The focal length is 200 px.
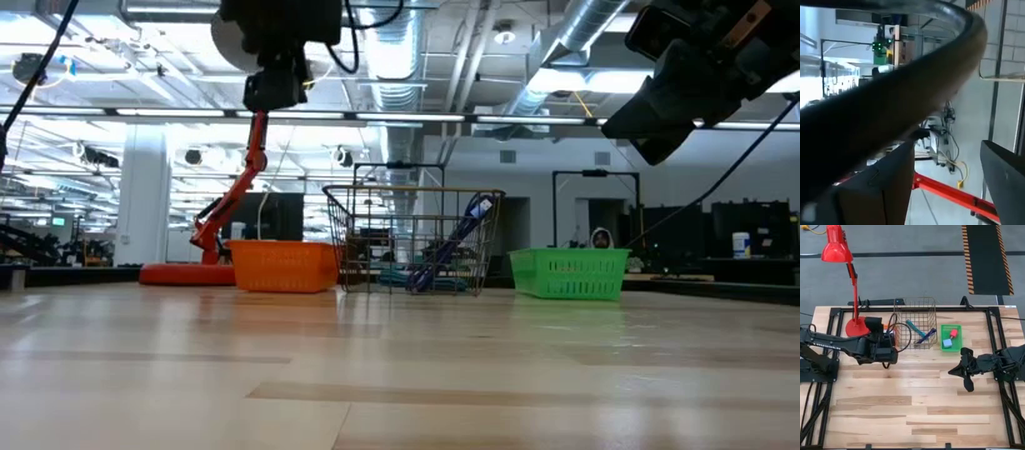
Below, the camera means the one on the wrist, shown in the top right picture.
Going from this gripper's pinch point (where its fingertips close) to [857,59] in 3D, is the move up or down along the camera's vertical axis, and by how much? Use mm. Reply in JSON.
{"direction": "up", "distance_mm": 928}

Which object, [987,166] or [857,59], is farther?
[857,59]

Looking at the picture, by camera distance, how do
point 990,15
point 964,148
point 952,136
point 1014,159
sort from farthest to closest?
1. point 952,136
2. point 964,148
3. point 990,15
4. point 1014,159

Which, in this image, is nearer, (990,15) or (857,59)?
(990,15)

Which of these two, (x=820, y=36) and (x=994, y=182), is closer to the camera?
(x=994, y=182)

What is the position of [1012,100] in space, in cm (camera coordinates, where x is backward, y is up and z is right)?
(-166.1, 10.5, 85.4)

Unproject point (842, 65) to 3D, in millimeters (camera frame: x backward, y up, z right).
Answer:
(-3524, 794, -1174)

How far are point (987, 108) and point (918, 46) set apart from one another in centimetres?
131.6

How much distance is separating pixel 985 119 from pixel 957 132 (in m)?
0.696

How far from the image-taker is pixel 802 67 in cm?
346.4

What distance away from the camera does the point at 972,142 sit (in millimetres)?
2300

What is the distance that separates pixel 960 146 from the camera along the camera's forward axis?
8.555 feet

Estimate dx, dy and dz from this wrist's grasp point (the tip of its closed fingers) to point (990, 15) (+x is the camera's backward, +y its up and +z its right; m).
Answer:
(-1.844, 0.990, 0.762)

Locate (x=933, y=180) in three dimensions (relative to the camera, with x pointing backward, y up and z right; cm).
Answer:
(-37.2, -12.7, 3.9)

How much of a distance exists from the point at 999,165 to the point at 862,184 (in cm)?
5.4

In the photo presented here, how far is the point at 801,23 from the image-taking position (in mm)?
3459

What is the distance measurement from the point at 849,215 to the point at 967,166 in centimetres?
256.7

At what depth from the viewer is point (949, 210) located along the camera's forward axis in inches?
112.43

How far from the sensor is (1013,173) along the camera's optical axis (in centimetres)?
7.0

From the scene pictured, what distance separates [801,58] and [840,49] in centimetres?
64.0

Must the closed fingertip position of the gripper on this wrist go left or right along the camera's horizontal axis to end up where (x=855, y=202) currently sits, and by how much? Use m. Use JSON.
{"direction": "left", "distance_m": 0.030}

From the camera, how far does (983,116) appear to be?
2.079 metres

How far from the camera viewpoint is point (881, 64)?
277.1 centimetres

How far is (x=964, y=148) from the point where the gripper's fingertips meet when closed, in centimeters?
250.6

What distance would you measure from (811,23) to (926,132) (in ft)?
8.638

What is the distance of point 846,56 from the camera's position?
3529mm

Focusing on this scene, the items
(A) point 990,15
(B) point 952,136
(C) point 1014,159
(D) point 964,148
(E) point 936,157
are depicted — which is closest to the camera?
(C) point 1014,159
